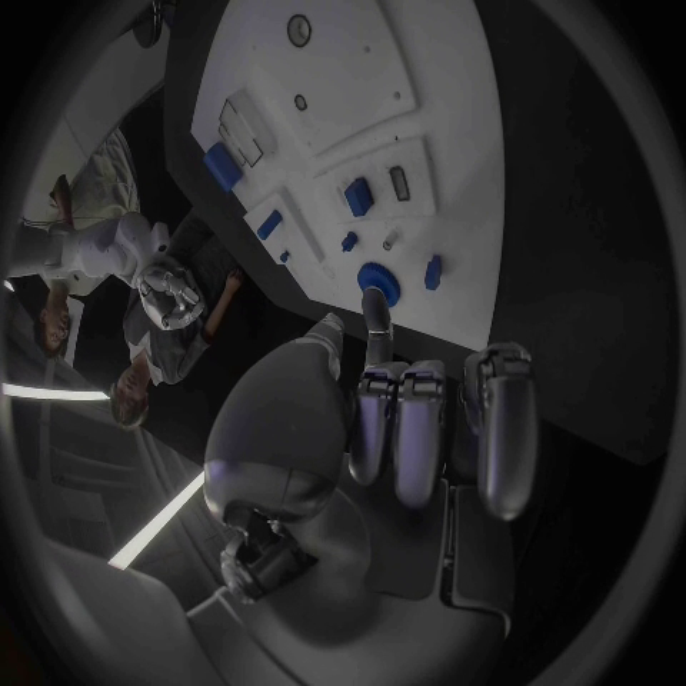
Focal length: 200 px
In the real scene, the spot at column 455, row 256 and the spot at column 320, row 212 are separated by 0.16 m, point to point.
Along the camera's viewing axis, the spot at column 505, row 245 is 0.12 m out.
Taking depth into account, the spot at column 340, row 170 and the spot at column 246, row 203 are 0.23 m apart.
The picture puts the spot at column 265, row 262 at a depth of 0.46 m.
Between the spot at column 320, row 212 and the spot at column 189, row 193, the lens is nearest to the spot at column 320, row 212.
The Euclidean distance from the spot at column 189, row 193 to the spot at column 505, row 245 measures 0.72 m.
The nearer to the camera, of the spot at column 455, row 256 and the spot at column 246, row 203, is the spot at column 455, row 256.
